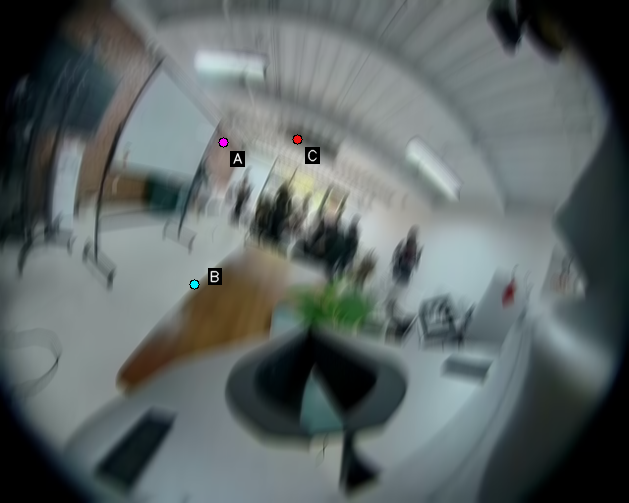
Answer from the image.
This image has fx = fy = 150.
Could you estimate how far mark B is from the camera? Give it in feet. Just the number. 4.2
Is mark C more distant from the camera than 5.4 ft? Yep.
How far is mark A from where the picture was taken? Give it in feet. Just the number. 11.5
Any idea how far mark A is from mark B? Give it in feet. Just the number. 14.5
